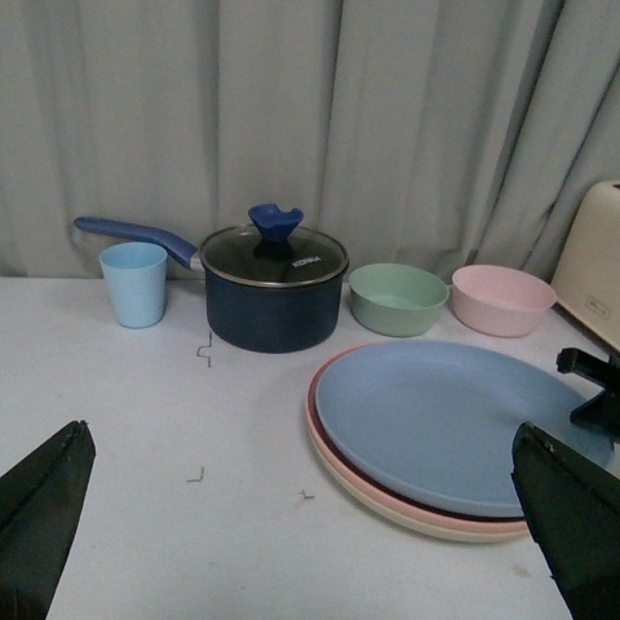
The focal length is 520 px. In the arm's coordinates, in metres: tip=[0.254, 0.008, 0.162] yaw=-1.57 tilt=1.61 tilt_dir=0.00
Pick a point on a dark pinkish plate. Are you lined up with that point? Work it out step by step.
Dark pinkish plate: pixel (317, 421)
Spot straight below the gripper: below the picture
Error right in the picture: about 0.062 m
Error up in the picture: about 0.266 m
Picture right, in the arm's axes = (cos(yaw), sin(yaw)) = (cos(-1.57), sin(-1.57)) = (0.001, -1.000)
Picture up, in the arm's axes = (-sin(yaw), cos(yaw)) = (1.000, 0.001)
Move = error right * picture right + error up * picture up = 0.062 * (0.001, -1.000) + 0.266 * (1.000, 0.001) = (0.266, -0.062) m
Goal = tip + move = (0.254, 0.008) + (0.266, -0.062) = (0.520, -0.054) m
Length of the move = sqrt(0.266^2 + (-0.062)^2) = 0.273 m
Lined up (within 0.02 m)? 0.273 >= 0.02, so no
